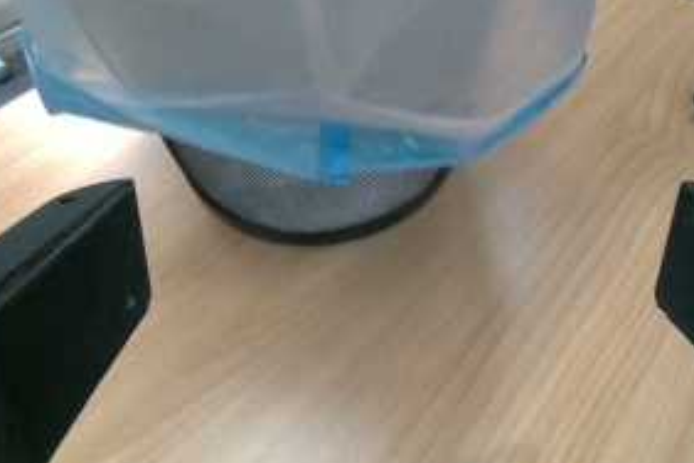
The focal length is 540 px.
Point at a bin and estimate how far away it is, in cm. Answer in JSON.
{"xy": [318, 23], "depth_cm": 16.1}
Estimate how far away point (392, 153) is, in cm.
21.3
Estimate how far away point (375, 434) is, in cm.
25.2
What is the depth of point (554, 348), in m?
0.276
